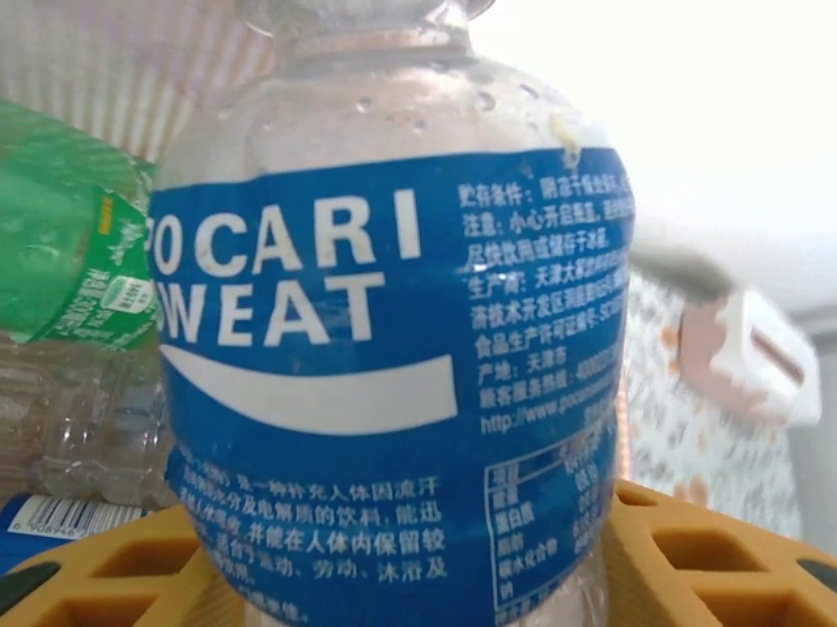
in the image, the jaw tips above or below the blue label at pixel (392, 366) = below
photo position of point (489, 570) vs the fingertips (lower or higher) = lower
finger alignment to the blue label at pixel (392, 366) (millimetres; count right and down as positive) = -4, -43
